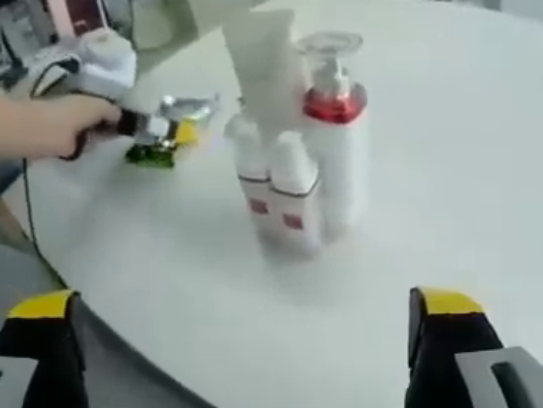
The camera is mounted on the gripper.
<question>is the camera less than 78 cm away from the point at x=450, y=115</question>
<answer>Yes.</answer>
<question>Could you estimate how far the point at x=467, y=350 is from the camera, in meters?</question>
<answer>0.065</answer>
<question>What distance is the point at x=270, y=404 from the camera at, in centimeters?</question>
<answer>18.4</answer>
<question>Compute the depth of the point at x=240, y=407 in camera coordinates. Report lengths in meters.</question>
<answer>0.185</answer>
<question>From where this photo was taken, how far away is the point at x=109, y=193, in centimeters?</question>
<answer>37.1</answer>
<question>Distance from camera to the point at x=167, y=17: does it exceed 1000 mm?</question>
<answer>Yes.</answer>
